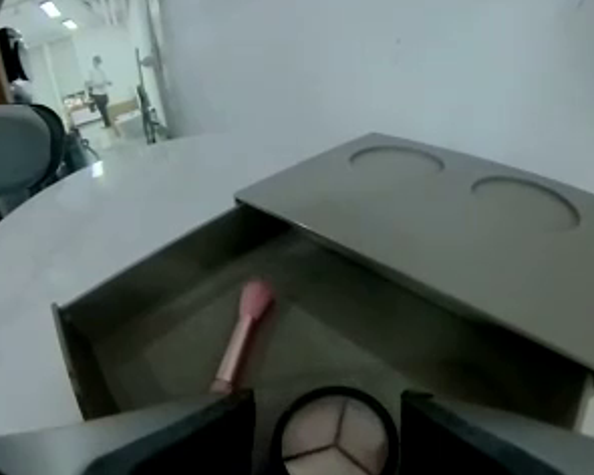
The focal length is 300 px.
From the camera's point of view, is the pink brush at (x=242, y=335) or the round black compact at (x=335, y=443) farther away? The pink brush.
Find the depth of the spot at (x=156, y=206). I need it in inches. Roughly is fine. 13 in.
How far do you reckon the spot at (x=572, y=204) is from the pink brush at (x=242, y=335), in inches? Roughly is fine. 10 in.
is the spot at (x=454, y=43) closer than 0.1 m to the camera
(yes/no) No.
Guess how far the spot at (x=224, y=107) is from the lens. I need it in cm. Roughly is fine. 116 cm.
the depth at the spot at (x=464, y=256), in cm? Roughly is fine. 14 cm.
